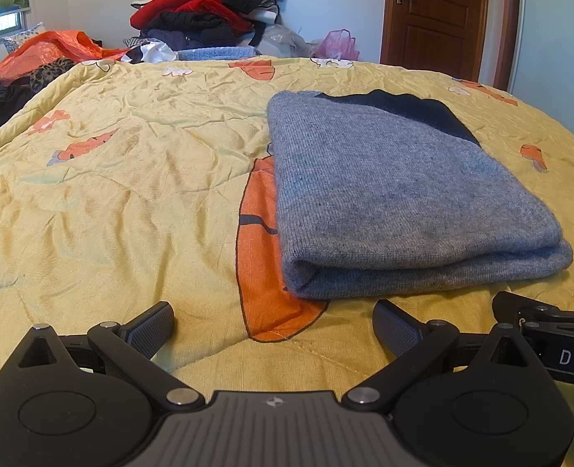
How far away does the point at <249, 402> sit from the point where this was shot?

2.3 inches

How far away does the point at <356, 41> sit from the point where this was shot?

77.7 inches

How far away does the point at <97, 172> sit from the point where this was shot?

9.4 inches

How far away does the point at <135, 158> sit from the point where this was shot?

10.3 inches

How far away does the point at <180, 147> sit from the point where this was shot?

11.1 inches

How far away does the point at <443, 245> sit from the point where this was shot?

6.2 inches

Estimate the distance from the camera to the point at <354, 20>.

73.4 inches

